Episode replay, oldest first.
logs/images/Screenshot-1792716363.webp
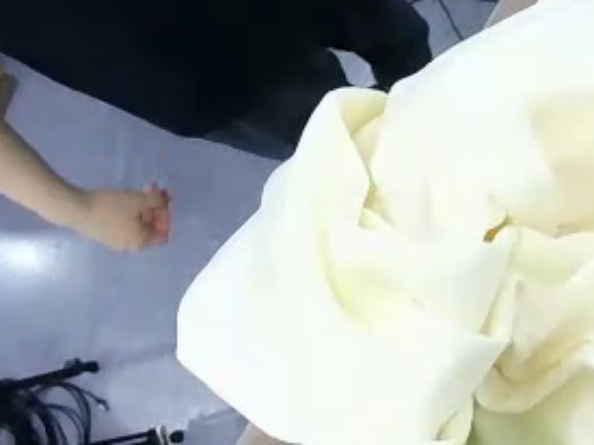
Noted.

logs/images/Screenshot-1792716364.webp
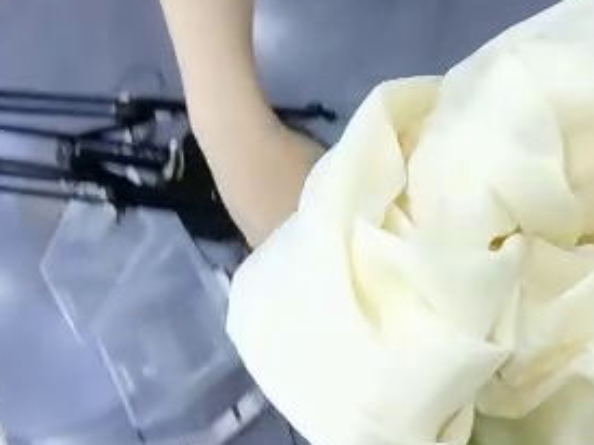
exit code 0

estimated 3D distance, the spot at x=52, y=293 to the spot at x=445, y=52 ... 1517 mm
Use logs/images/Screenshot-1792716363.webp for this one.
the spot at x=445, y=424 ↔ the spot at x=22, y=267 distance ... 2078 mm
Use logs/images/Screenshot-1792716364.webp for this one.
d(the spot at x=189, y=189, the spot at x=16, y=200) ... 1799 mm
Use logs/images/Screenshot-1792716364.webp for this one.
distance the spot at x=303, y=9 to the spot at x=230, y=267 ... 736 mm
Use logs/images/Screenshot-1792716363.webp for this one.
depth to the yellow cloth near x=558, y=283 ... 130 mm
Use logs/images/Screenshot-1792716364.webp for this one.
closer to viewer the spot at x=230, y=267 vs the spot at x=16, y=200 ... the spot at x=230, y=267
